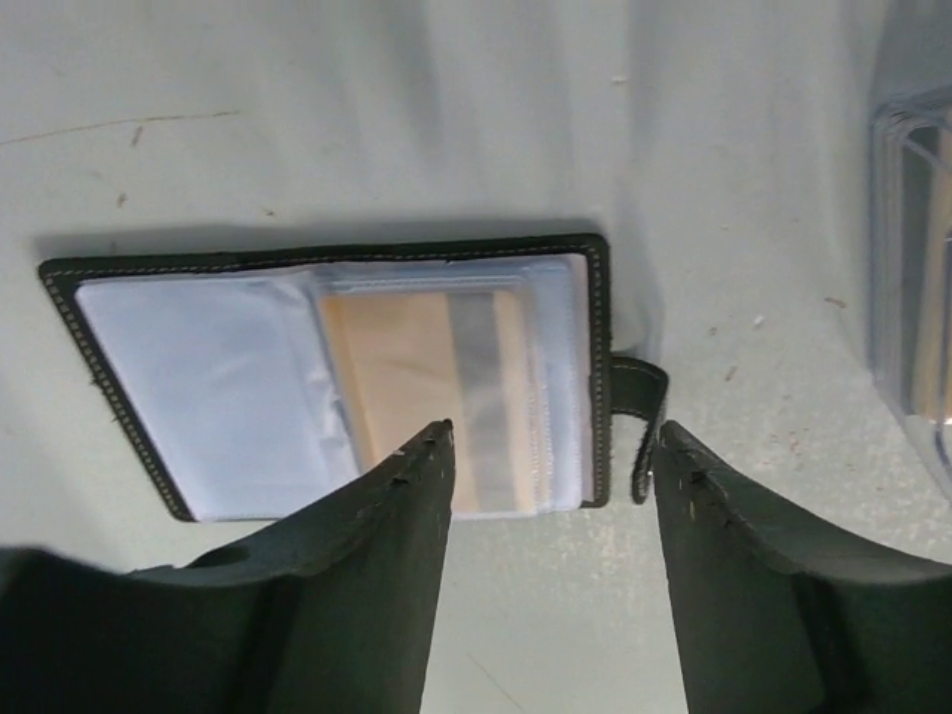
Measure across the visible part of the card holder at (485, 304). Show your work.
Actual size ≈ 17.6 cm
Opposite edges: (104, 395), (660, 370)
Apparent size = √((660 − 104)² + (395 − 370)²) = 557 px
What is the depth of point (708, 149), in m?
0.162
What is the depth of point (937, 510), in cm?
23.7
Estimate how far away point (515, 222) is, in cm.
17.3
